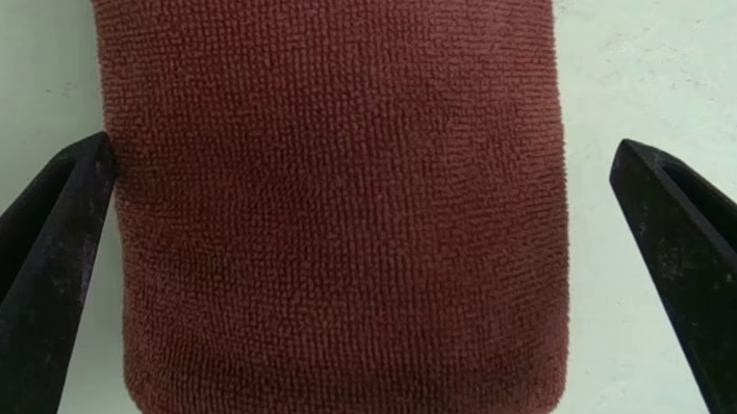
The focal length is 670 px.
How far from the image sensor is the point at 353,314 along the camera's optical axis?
113mm

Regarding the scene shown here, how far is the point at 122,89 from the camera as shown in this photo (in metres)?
0.112

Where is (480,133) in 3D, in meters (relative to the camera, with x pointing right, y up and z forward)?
(0.019, 0.013, 0.119)

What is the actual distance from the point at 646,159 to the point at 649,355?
0.268 feet

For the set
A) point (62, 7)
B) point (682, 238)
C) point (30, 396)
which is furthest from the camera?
point (62, 7)

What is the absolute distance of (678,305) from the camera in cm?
10.4

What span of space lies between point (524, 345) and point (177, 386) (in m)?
0.063

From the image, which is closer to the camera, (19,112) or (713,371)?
(713,371)

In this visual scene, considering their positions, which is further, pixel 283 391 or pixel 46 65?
pixel 46 65

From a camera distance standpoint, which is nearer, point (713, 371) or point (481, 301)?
point (713, 371)

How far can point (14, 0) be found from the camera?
150mm

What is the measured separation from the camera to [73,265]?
0.313 feet

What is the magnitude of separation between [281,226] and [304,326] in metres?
0.017

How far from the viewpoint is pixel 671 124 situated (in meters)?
0.171

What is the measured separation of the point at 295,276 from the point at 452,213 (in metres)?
0.028

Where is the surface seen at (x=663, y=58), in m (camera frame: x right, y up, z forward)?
(0.072, 0.036, 0.169)

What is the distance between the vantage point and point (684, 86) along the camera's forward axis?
0.558ft

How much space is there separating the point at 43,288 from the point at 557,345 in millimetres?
93

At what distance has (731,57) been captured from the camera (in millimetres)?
170

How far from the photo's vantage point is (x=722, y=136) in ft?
0.566

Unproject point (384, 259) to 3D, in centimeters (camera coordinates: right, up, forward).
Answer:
(0.2, -0.9, 11.2)

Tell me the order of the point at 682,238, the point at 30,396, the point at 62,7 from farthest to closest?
the point at 62,7
the point at 682,238
the point at 30,396
